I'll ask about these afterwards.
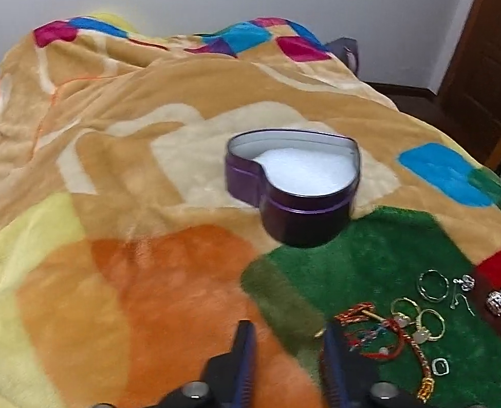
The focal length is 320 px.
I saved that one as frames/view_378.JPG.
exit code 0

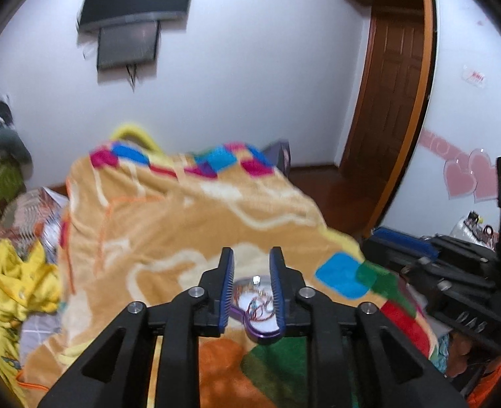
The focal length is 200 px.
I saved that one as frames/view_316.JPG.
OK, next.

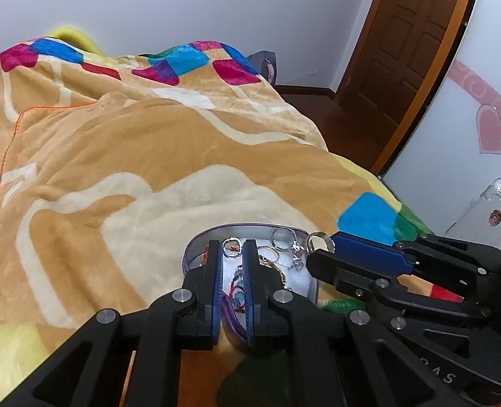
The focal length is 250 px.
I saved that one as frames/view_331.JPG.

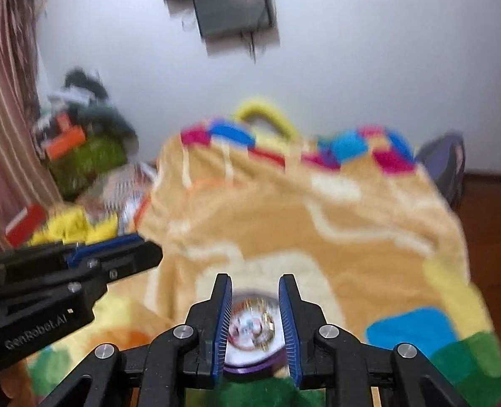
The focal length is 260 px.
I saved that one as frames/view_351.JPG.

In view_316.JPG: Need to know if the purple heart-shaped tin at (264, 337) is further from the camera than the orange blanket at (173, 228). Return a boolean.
false

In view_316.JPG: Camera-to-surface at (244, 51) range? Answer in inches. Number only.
45.2

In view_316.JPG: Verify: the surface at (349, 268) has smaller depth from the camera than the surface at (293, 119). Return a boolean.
true

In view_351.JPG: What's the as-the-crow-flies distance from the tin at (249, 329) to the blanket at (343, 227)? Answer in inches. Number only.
8.1

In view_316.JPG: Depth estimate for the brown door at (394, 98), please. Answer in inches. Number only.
51.3

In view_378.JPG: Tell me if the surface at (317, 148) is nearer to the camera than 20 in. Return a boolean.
true

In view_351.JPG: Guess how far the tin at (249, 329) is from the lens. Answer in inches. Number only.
9.6

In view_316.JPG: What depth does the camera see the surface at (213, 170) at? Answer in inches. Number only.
29.9

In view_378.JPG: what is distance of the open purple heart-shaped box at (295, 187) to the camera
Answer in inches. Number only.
7.5

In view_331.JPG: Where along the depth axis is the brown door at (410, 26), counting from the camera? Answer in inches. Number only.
44.8

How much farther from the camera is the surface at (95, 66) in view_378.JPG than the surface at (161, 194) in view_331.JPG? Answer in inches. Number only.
9.7

